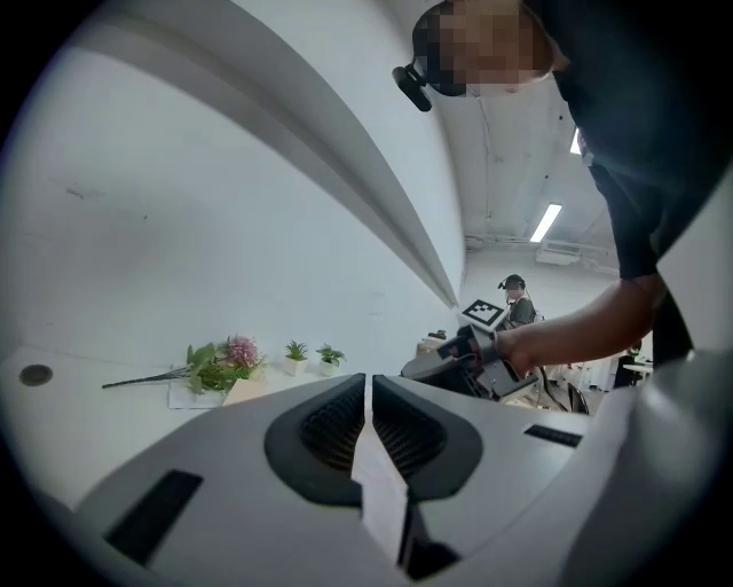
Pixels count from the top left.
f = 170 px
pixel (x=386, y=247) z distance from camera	35.7 inches
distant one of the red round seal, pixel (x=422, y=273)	not found
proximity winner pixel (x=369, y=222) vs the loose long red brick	not in view
